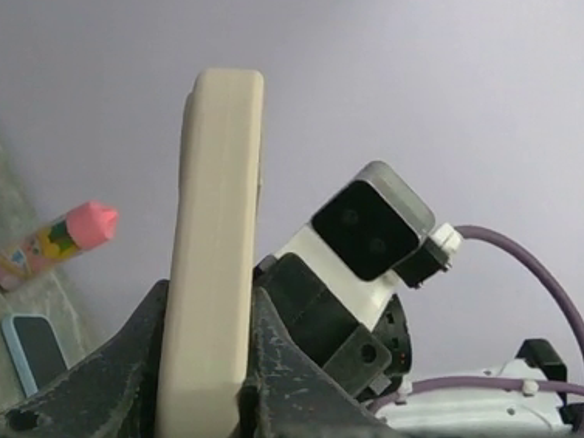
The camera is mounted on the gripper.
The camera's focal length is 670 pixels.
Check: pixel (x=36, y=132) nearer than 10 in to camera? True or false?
false
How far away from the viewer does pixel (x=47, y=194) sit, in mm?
836 mm
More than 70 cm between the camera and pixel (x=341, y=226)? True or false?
false
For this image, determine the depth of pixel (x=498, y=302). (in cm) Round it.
83 cm
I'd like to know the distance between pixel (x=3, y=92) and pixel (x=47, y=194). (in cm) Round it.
14 cm
